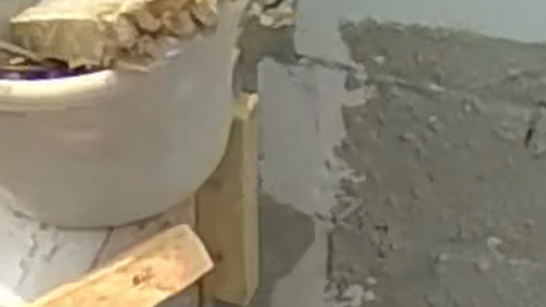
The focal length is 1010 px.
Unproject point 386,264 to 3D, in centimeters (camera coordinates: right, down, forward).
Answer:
(11.8, 11.6, 103.9)

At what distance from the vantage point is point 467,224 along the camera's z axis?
37.94 inches

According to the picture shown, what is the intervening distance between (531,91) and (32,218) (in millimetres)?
413

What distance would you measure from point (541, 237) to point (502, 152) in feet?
0.380

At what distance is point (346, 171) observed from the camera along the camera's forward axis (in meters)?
0.965

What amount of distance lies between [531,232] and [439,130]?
15.1 centimetres

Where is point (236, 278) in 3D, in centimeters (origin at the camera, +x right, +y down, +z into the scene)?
(-3.9, 13.6, 109.5)

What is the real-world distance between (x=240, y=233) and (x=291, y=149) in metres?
0.129

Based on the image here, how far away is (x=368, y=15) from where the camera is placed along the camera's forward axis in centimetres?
86.0

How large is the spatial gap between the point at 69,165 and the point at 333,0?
12.29 inches

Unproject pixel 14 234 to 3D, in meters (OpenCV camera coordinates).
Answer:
(-0.184, 0.059, 0.745)

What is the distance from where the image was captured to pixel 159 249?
25.96 inches

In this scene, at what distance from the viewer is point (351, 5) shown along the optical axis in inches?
34.03

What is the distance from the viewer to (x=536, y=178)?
2.943ft

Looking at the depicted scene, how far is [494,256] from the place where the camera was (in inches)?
38.77

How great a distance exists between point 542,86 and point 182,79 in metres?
0.357

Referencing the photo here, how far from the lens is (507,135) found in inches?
34.32

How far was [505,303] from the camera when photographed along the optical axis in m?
1.031
